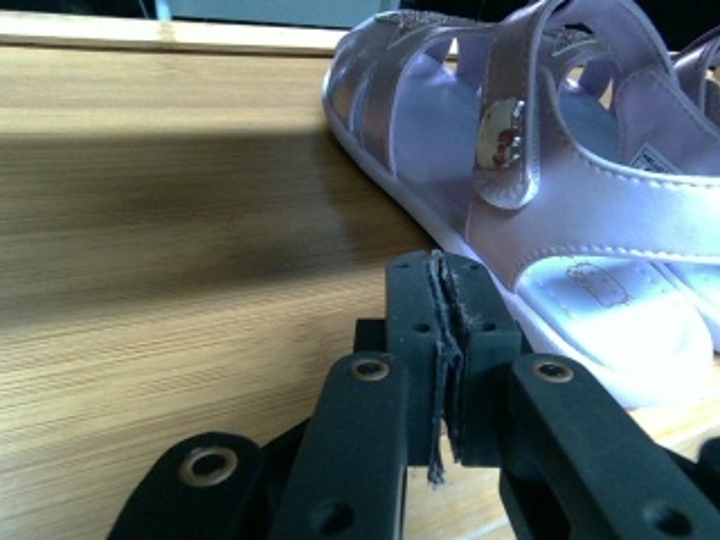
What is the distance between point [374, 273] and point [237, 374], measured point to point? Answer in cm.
Around 4.9 cm
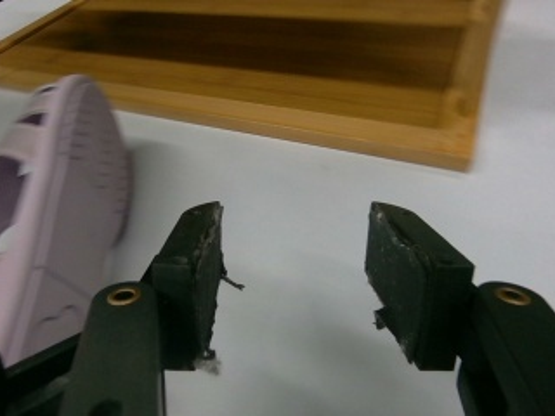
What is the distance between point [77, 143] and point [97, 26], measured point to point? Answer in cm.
Around 30.0 cm
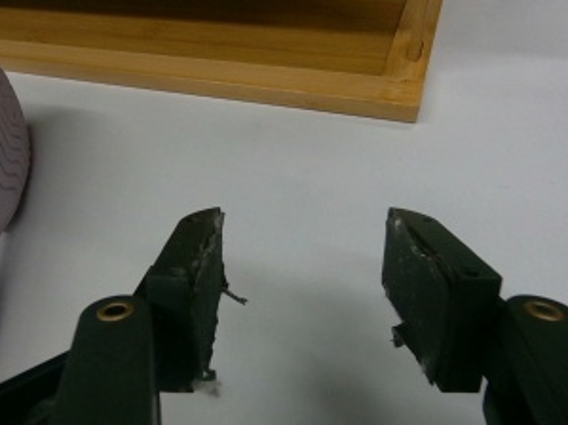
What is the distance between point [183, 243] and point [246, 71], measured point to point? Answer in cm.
Around 15.3 cm
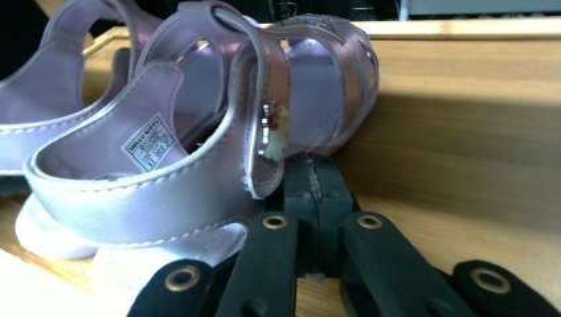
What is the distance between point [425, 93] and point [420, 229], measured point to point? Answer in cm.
Around 8.6 cm
